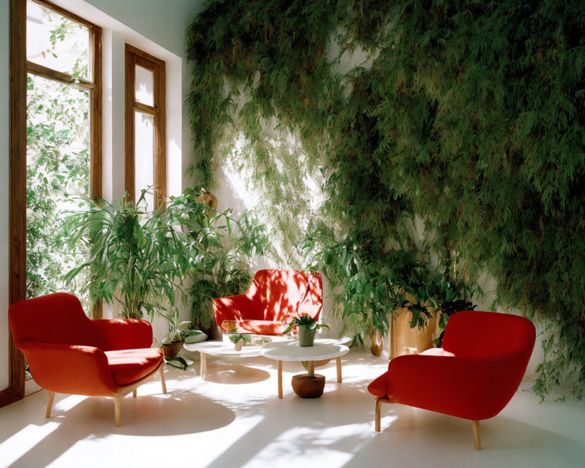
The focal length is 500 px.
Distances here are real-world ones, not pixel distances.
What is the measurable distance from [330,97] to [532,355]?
10.4ft

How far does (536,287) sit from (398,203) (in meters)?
1.56

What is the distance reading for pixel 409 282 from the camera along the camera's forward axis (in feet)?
16.1

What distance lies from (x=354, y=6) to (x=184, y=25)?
2054mm

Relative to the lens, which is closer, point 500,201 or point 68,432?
point 68,432

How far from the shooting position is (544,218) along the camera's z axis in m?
3.90

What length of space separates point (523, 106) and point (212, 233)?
3.35 meters

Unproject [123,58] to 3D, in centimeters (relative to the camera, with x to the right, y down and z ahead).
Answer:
(-169, -175, 504)

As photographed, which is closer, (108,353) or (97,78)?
(108,353)

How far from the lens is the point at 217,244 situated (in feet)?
18.6

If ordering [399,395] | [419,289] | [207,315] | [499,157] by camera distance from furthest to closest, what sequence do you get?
[207,315] → [419,289] → [499,157] → [399,395]

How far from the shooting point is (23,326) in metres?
3.35

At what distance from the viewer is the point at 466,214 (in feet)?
14.0

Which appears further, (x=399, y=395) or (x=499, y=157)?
(x=499, y=157)

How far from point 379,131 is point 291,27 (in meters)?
1.55

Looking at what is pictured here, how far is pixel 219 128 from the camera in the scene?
5.94 m

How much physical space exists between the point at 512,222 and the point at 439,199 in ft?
2.57

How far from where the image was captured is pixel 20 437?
3.12m

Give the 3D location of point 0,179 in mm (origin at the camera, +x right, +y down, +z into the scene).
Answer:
(-2141, -396, 3695)

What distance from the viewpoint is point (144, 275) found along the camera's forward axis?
450 cm

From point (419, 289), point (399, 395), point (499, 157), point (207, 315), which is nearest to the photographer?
point (399, 395)

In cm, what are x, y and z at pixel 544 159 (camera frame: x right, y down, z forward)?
(182, -53, 363)

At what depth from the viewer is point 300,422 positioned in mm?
3438
